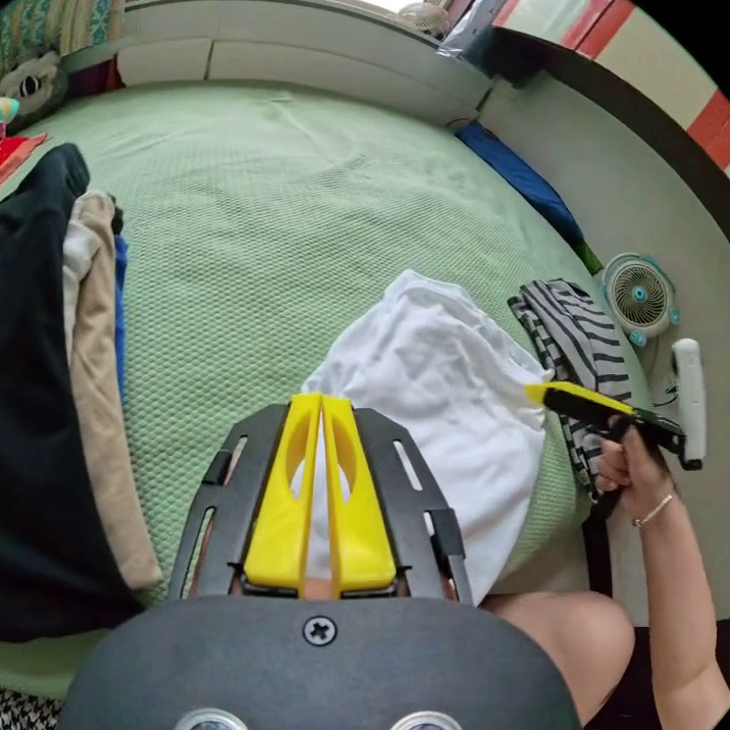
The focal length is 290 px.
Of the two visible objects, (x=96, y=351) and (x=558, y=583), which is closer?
(x=96, y=351)

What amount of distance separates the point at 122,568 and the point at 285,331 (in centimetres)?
27.2

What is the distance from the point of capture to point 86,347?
0.157 meters

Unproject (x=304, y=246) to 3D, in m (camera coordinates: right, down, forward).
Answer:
(-0.078, -0.164, 0.373)

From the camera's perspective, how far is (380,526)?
0.069m

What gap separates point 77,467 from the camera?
0.115m

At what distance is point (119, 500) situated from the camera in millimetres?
141

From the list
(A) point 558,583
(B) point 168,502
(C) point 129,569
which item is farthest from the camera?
(A) point 558,583

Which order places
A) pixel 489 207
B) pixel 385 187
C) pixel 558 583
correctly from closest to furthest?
pixel 558 583
pixel 385 187
pixel 489 207

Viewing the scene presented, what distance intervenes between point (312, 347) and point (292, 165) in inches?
16.79

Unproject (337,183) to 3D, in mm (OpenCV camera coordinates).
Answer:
(-41, -355, 502)

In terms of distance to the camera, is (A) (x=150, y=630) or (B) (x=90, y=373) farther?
(B) (x=90, y=373)

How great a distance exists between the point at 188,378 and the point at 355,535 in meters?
0.240

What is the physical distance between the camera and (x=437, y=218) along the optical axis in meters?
0.567

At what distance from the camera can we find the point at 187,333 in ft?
0.836

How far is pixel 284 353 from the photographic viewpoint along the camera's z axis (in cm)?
29.2

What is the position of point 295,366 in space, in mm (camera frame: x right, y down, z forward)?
(-72, 0, 291)

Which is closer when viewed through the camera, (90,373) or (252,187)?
(90,373)

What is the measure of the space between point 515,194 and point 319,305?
1.179m

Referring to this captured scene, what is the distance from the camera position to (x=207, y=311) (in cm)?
27.6

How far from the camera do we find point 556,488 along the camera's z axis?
34.9 centimetres

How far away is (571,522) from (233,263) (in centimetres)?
63.6

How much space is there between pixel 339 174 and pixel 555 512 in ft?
2.311
